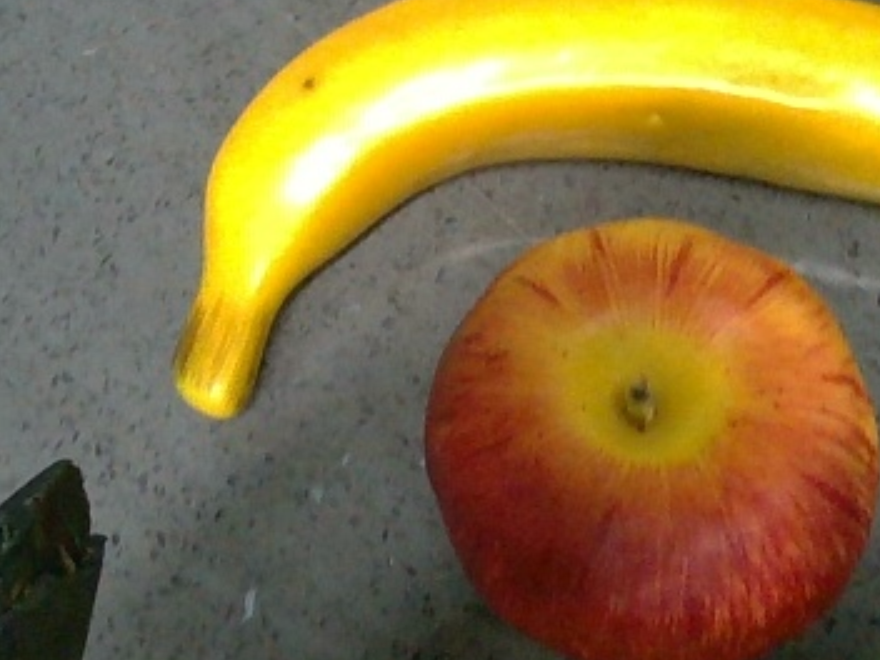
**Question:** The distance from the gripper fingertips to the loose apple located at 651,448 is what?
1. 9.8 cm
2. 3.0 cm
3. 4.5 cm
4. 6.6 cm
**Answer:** 3

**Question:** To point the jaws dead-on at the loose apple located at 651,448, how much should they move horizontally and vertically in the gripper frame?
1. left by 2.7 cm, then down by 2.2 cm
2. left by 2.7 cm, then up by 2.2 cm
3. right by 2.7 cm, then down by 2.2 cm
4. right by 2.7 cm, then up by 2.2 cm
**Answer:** 3

